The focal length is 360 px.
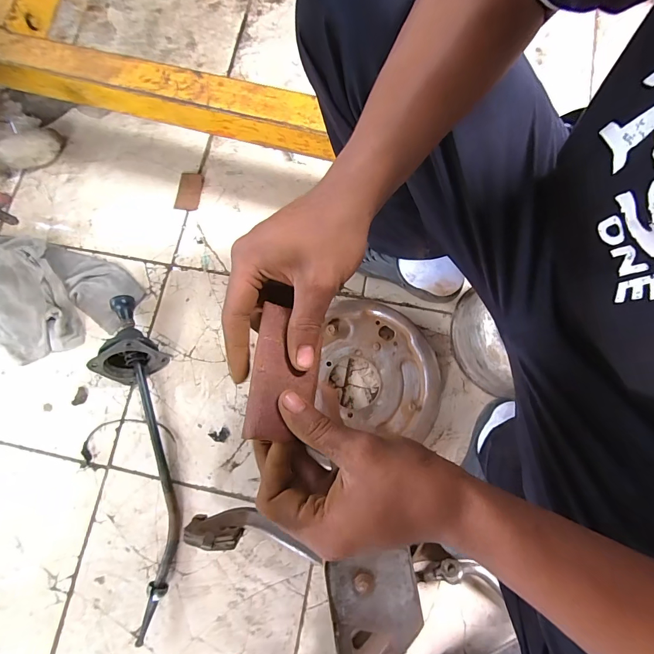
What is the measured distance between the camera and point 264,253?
23.3cm

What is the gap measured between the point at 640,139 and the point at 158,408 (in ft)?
2.41

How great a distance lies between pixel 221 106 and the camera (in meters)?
0.62

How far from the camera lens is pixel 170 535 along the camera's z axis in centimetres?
61.4

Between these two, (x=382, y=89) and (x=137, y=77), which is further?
(x=137, y=77)

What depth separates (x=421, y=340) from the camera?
2.114ft

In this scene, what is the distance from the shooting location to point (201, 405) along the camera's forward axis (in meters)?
0.67

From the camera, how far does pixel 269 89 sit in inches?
24.24

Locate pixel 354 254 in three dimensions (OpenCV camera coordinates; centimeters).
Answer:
(1.9, -4.9, 23.8)

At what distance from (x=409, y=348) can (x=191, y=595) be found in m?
0.56

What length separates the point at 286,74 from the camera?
0.83 meters

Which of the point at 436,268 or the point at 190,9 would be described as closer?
the point at 436,268

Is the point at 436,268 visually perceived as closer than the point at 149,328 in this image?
Yes

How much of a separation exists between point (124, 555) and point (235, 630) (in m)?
0.23

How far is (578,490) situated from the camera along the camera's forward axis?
32.3cm

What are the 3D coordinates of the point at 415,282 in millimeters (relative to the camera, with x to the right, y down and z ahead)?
(155, -79, 629)

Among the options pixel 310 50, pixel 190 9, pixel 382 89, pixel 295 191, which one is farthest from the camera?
pixel 190 9

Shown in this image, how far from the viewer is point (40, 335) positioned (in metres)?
0.68

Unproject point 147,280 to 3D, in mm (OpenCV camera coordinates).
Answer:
(-363, -93, 721)

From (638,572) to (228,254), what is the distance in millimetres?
713

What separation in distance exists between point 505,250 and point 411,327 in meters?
0.27

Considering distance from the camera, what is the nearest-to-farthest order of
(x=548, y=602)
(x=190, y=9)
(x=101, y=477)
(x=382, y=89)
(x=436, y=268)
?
(x=548, y=602)
(x=382, y=89)
(x=436, y=268)
(x=101, y=477)
(x=190, y=9)

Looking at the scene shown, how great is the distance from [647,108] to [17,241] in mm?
949
